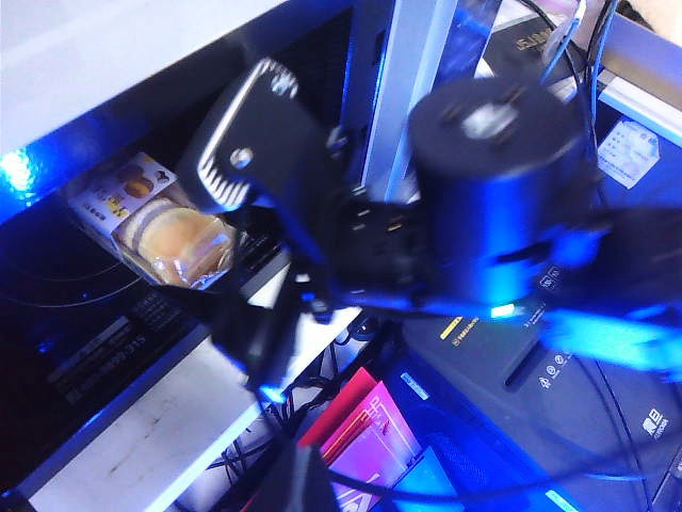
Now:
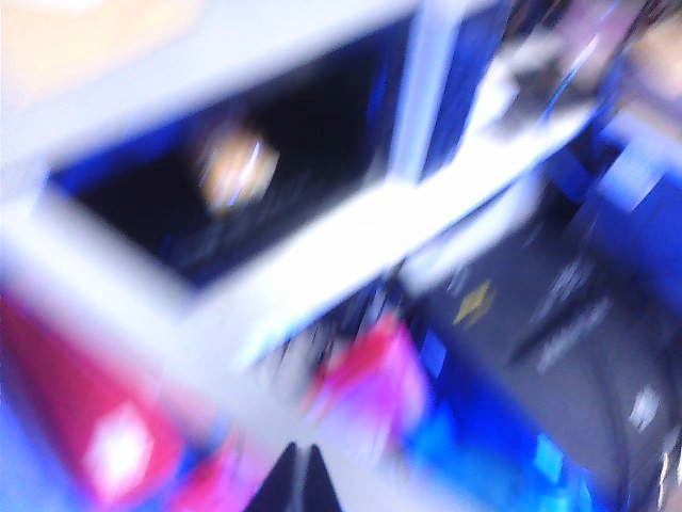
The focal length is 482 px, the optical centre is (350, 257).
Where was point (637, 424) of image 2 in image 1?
[651, 432]
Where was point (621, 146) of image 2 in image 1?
[617, 118]
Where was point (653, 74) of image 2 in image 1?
[652, 30]
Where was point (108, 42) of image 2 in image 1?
out of view
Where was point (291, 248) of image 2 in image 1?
hidden
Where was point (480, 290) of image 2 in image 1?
hidden
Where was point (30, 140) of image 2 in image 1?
out of view
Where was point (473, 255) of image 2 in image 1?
hidden
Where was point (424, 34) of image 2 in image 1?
out of view
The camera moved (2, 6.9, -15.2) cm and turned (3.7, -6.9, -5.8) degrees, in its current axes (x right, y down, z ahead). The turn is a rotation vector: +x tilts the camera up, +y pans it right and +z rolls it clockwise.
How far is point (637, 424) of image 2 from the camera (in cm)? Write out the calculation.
Match in image 1: (651, 432)
Lens distortion: small
With the camera's turn undone = (651, 432) rotated by (-3.7, 6.9, 5.8) degrees = (725, 522)
Shift in y = 522 - 424 = 98 px
Pixels from centre = 522 - 257 = 265 px
Depth = (focal length * move down - pixels from centre * move ahead) / shift = (482 * 6.9 - 265 * (-15.2)) / 98 = (3325.8 - (-4028)) / 98 = 7353.8 / 98 = 75.0 cm
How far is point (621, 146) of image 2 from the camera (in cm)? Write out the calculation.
Match in image 1: (617, 118)
Lens distortion: small
With the camera's turn undone = (617, 118) rotated by (-3.7, 6.9, 5.8) degrees = (706, 174)
Shift in x = 706 - 621 = 85 px
Pixels from centre = 706 - 350 = 356 px
Depth = (focal length * move right - pixels from centre * move ahead) / shift = (482 * 2 - 356 * (-15.2)) / 85 = (964 - (-5411.2)) / 85 = 6375.2 / 85 = 75.0 cm
